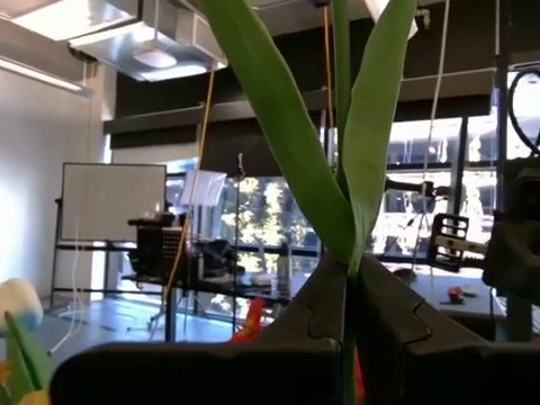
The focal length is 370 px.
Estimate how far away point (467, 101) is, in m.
3.209
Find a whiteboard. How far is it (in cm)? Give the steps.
Pixel: (113, 192)
Endpoints: (112, 241), (113, 165)
Size in the image = √((113 - 112)² + (241 - 165)²) = 76 px
Real size ≈ 81.1 cm
Distance from the camera = focal length × real size / size in the image = 370 × 81.1 / 76 = 394.8 cm
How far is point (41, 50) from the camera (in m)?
3.871
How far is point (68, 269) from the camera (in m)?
4.077
